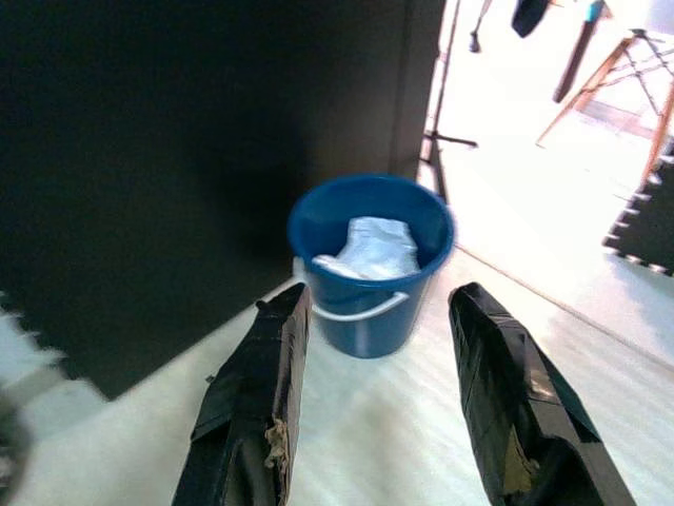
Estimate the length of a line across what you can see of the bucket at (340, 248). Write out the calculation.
Physical span ≈ 25.1 cm
Endpoints: (289, 223), (424, 289)
Apparent span = √((424 − 289)² + (289 − 223)²) = 150 px
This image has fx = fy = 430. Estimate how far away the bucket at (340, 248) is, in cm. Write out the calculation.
Distance from the camera = focal length × physical span / apparent span = 430 × 25.1 / 150 = 72.0 cm
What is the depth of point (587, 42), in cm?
143.2
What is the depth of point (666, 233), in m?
0.93
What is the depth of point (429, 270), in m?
0.66
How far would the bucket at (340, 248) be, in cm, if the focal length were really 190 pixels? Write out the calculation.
Distance from the camera = focal length × physical span / apparent span = 190 × 25.1 / 150 = 31.8 cm
